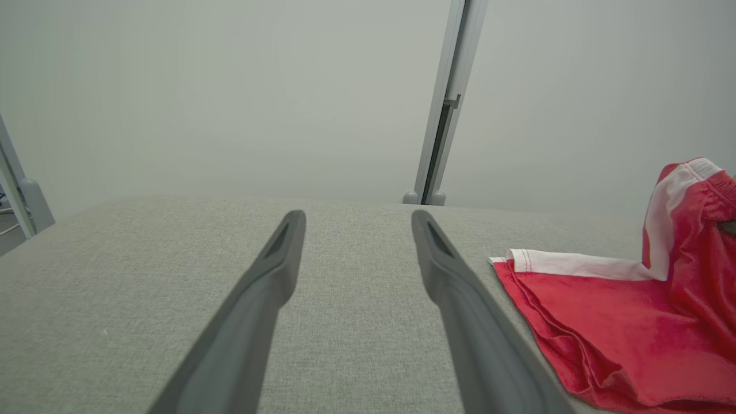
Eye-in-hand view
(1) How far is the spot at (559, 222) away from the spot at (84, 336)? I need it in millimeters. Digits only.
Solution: 591
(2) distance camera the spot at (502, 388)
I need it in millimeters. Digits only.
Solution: 53
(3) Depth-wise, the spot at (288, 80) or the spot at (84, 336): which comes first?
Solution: spot at (84, 336)
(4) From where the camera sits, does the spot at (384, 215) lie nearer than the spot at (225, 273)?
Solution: No.
